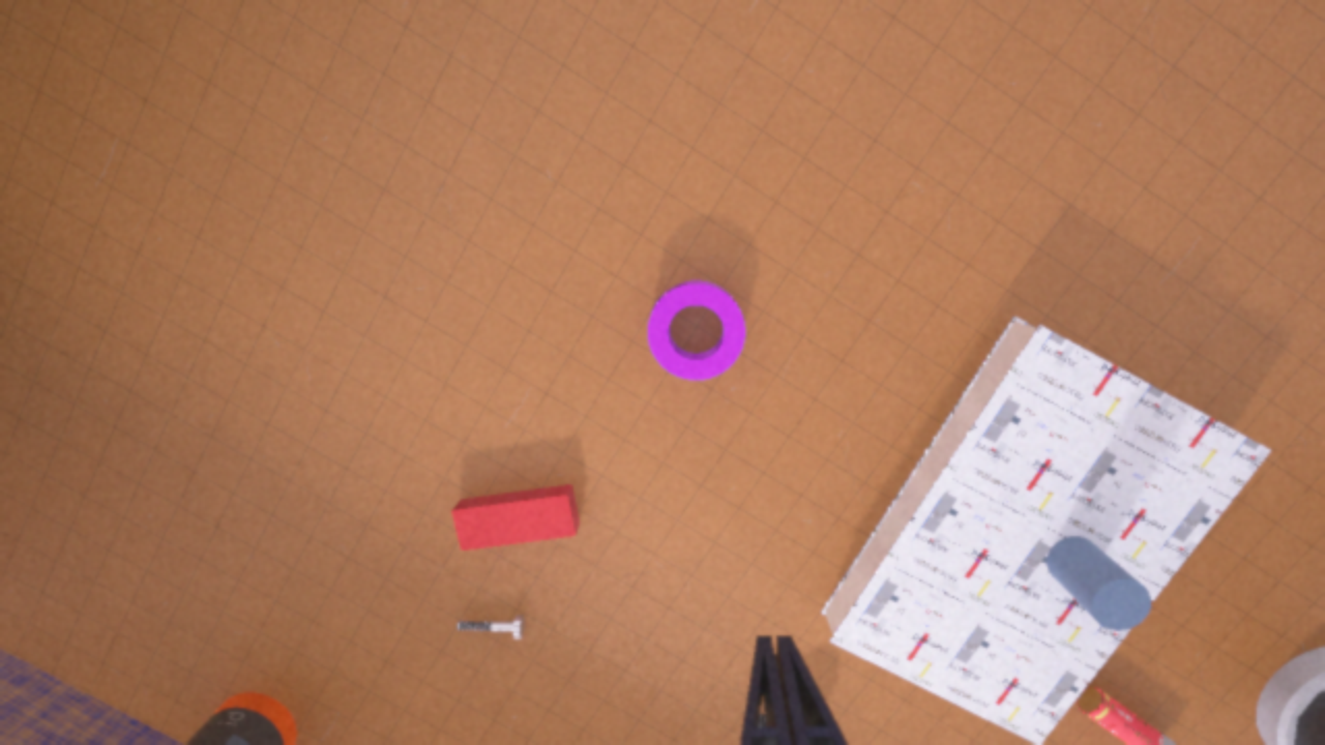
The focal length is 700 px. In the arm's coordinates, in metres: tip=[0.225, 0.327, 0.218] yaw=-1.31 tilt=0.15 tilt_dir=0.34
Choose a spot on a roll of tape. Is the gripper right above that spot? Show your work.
Roll of tape: pixel (686, 359)
Where the gripper would land: (723, 366)
Error right in the picture ≈ -0.021 m
Error up in the picture ≈ 0.009 m
Picture right, in the arm's axes = (cos(yaw), sin(yaw)) = (cos(-1.31), sin(-1.31)) = (0.258, -0.966)
Picture up, in the arm's axes = (-sin(yaw), cos(yaw)) = (0.966, 0.258)
Move = error right × picture right + error up × picture up = -0.021 × (0.258, -0.966) + 0.009 × (0.966, 0.258) = (0.003, 0.023) m
Goal = tip + move = (0.225, 0.327) + (0.003, 0.023) = (0.228, 0.350) m
Length of the move = √(0.003² + 0.023²) = 0.023 m
Lined up (within 0.02 m)? 0.023 ≥ 0.02, so no
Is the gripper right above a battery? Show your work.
Battery: pixel (1119, 719)
Where the gripper would land: (723, 366)
Error right in the picture ≈ 0.247 m
Error up in the picture ≈ -0.226 m
Picture right, in the arm's axes = (cos(yaw), sin(yaw)) = (cos(-1.31), sin(-1.31)) = (0.258, -0.966)
Picture up, in the arm's axes = (-sin(yaw), cos(yaw)) = (0.966, 0.258)
Move = error right × picture right + error up × picture up = 0.247 × (0.258, -0.966) + (-0.226) × (0.966, 0.258) = (-0.155, -0.297) m
Goal = tip + move = (0.225, 0.327) + (-0.155, -0.297) = (0.070, 0.030) m
Length of the move = √((-0.155)² + (-0.297)²) = 0.335 m
Lined up (within 0.02 m)? 0.335 ≥ 0.02, so no
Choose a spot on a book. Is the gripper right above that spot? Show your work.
Book: pixel (1003, 514)
Where the gripper would land: (723, 366)
Error right in the picture ≈ 0.157 m
Error up in the picture ≈ -0.081 m
Picture right, in the arm's axes = (cos(yaw), sin(yaw)) = (cos(-1.31), sin(-1.31)) = (0.258, -0.966)
Picture up, in the arm's axes = (-sin(yaw), cos(yaw)) = (0.966, 0.258)
Move = error right × picture right + error up × picture up = 0.157 × (0.258, -0.966) + (-0.081) × (0.966, 0.258) = (-0.038, -0.173) m
Goal = tip + move = (0.225, 0.327) + (-0.038, -0.173) = (0.187, 0.154) m
Length of the move = √((-0.038)² + (-0.173)²) = 0.177 m
Lined up (within 0.02 m)? 0.177 ≥ 0.02, so no
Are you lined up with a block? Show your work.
Block: pixel (516, 518)
Where the gripper would land: (723, 366)
Error right in the picture ≈ -0.126 m
Error up in the picture ≈ -0.089 m
Picture right, in the arm's axes = (cos(yaw), sin(yaw)) = (cos(-1.31), sin(-1.31)) = (0.258, -0.966)
Picture up, in the arm's axes = (-sin(yaw), cos(yaw)) = (0.966, 0.258)
Move = error right × picture right + error up × picture up = -0.126 × (0.258, -0.966) + (-0.089) × (0.966, 0.258) = (-0.118, 0.099) m
Goal = tip + move = (0.225, 0.327) + (-0.118, 0.099) = (0.107, 0.426) m
Length of the move = √((-0.118)² + 0.099²) = 0.154 m
Lined up (within 0.02 m)? 0.154 ≥ 0.02, so no
